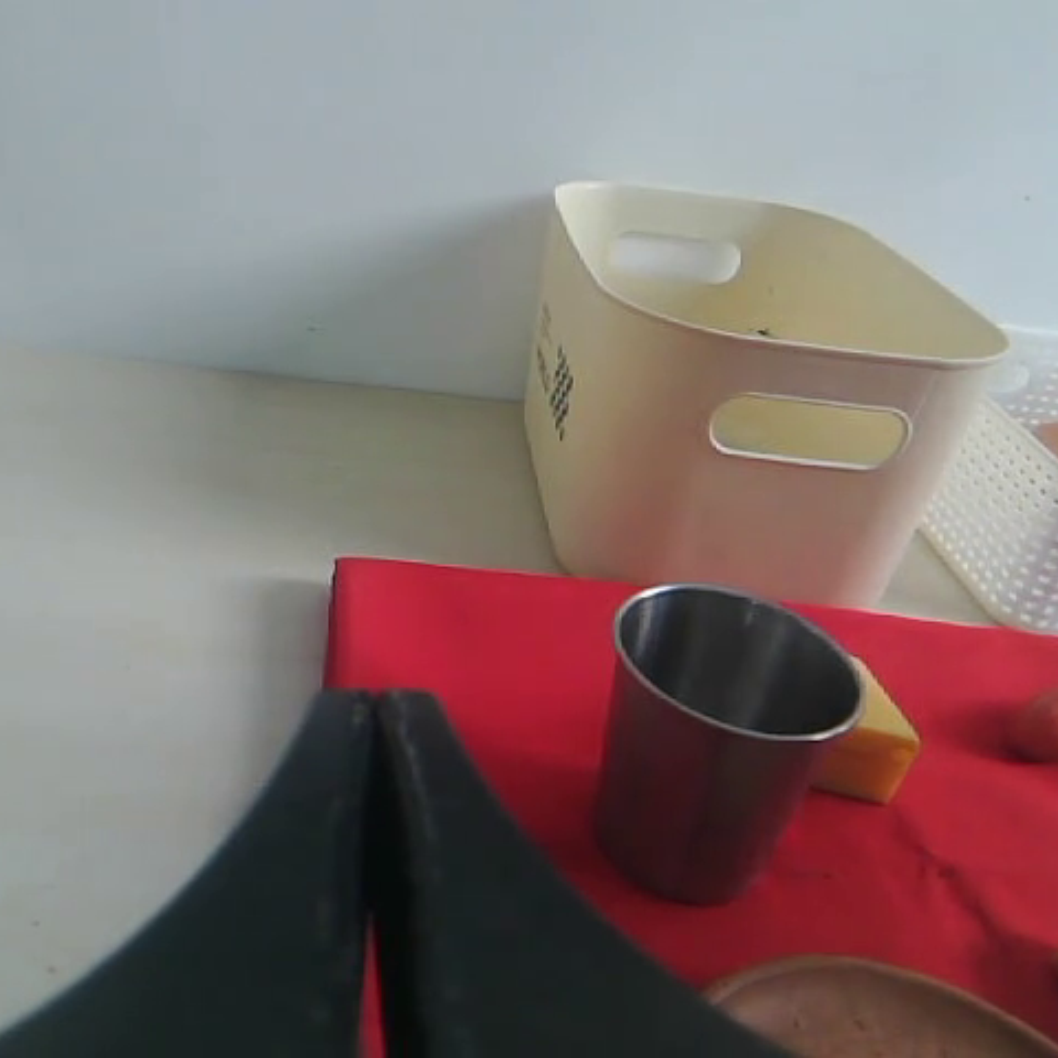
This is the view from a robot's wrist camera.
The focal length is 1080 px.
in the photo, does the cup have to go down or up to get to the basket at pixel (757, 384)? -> up
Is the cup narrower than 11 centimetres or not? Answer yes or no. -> yes
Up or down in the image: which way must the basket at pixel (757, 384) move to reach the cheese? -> down
